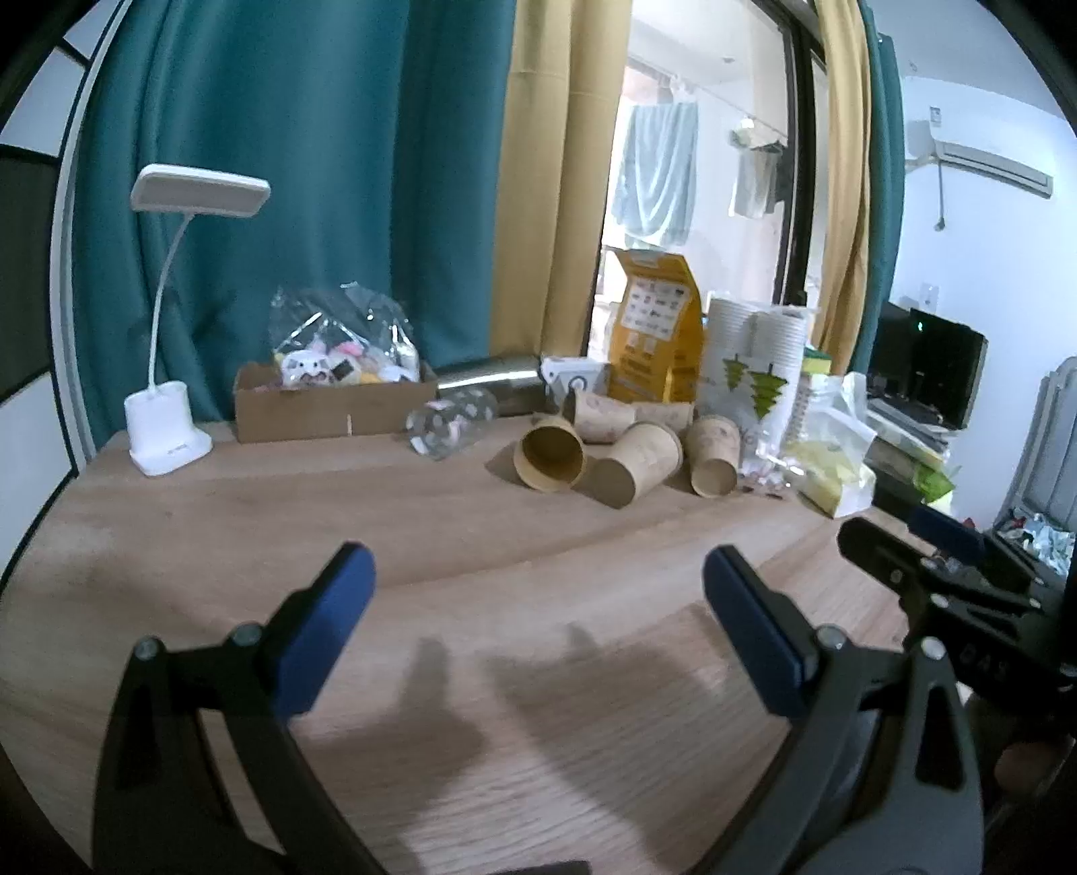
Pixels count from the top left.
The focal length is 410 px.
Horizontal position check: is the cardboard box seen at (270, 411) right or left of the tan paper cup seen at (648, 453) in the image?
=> Left.
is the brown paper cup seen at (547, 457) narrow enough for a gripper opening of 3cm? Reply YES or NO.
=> NO.
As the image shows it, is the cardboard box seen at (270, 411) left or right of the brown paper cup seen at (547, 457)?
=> Left.
